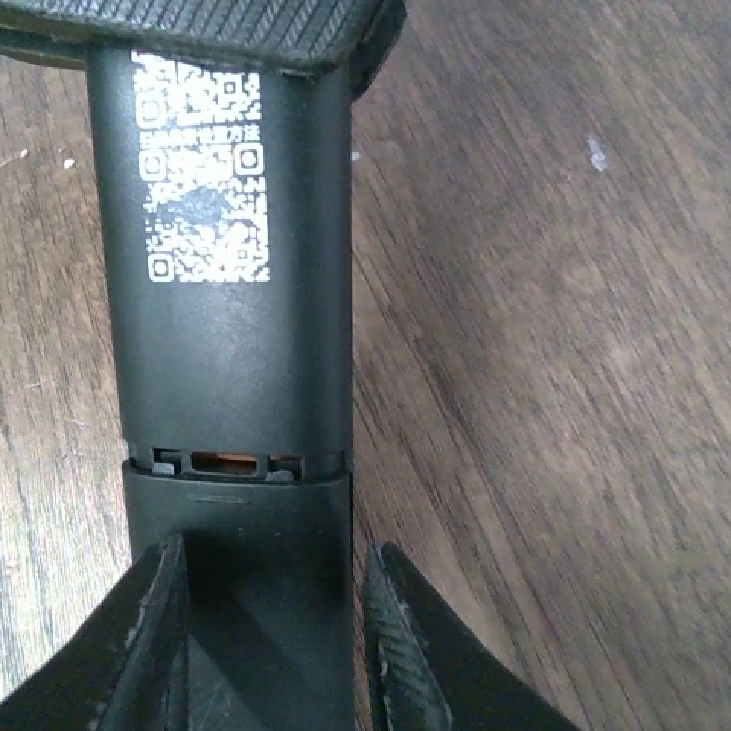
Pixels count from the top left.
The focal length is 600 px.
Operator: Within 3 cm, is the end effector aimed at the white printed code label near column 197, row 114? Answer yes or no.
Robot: no
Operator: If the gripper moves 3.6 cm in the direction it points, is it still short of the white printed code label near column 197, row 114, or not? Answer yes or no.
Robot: no
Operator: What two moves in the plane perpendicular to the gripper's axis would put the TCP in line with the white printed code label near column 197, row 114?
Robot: 1.4 cm left, 6.8 cm up
